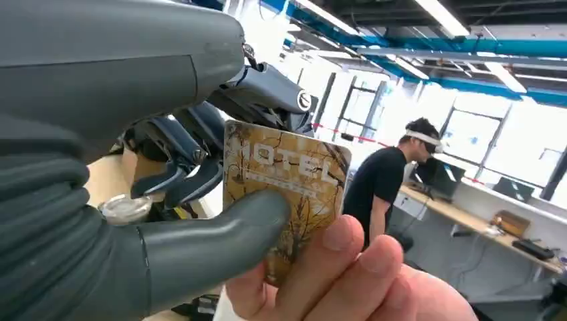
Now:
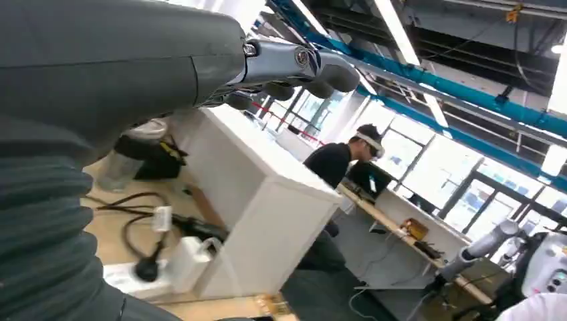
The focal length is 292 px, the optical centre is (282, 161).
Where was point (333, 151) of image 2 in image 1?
[383, 157]
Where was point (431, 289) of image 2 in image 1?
[552, 302]
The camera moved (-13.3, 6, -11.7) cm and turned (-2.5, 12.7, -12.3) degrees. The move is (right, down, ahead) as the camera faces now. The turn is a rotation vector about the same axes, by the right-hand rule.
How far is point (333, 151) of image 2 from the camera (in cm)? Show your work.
Same point in image 1: (383, 157)
Lens distortion: small
Without the rotation = (383, 157) rotated by (2.5, -12.7, 12.3) degrees = (315, 159)
Shift in x = 315 - 333 = -18 px
Pixels from centre = 315 - 282 = 33 px
Depth = (focal length * move right - pixels from centre * move ahead) / shift = (292 * (-13.3) - 33 * (-11.7)) / (-18) = (-3883.6 - (-386.1)) / (-18) = -3497.5 / (-18) = 194.3 cm
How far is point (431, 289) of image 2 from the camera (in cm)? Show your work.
Same point in image 1: (552, 302)
Lens distortion: small
Without the rotation = (552, 302) rotated by (2.5, -12.7, 12.3) degrees = (420, 307)
Shift in y = 307 - 289 = 18 px
Pixels from centre = 307 - 161 = 146 px
Depth = (focal length * move down - pixels from centre * move ahead) / shift = (292 * 6 - 146 * (-11.7)) / 18 = (1752 - (-1708.2)) / 18 = 3460.2 / 18 = 192.2 cm
